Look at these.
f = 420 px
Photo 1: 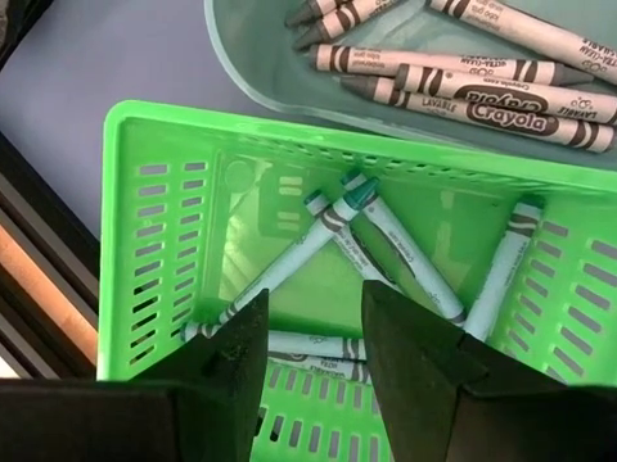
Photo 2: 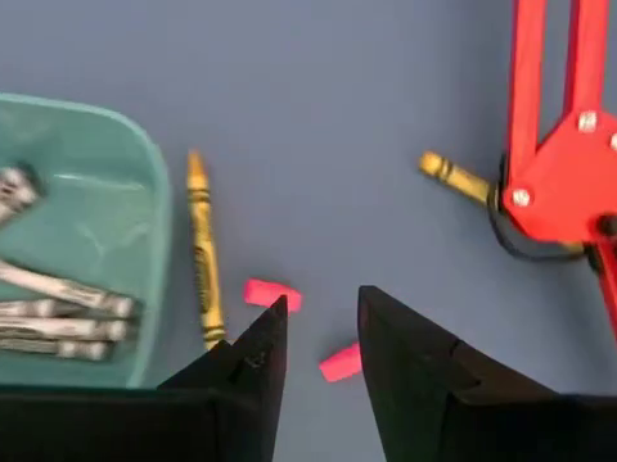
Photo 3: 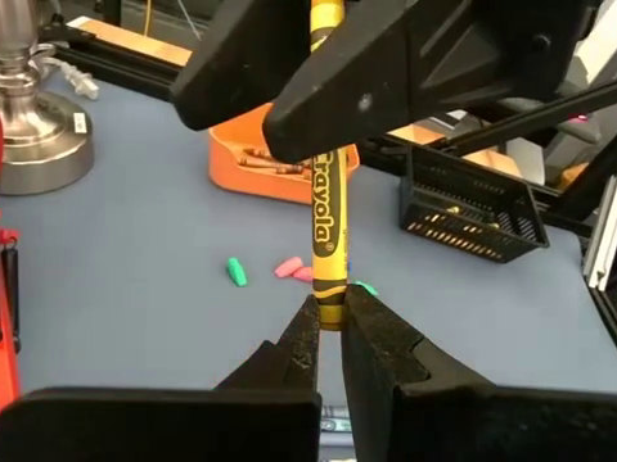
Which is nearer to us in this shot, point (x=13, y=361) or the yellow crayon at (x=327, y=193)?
yellow crayon at (x=327, y=193)

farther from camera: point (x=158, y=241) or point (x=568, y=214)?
point (x=568, y=214)

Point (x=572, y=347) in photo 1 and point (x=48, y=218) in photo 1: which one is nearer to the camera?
point (x=572, y=347) in photo 1

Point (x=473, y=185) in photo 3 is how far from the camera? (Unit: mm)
533

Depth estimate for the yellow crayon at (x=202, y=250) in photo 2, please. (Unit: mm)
180

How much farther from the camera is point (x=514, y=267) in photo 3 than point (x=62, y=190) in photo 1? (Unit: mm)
306

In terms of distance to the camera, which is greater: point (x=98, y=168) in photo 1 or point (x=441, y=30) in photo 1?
point (x=98, y=168) in photo 1

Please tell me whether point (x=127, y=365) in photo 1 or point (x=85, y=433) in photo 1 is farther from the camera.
point (x=127, y=365) in photo 1

